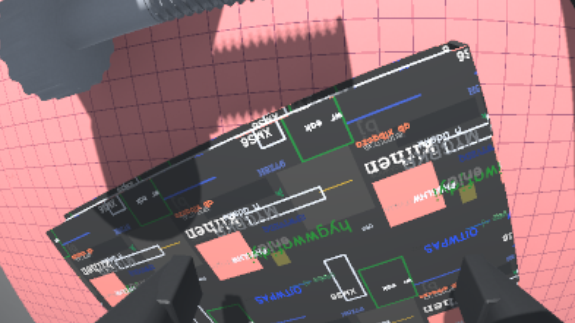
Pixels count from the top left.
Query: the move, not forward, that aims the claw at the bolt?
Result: 4.1 centimeters to the left, then 6.8 centimeters up.
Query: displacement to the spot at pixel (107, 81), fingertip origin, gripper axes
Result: 7.1 centimeters to the left, then 4.6 centimeters up, then 3.4 centimeters forward.
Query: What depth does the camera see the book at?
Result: Roughly 10.7 centimeters.
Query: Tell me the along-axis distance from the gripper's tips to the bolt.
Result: Roughly 0.7 centimeters.
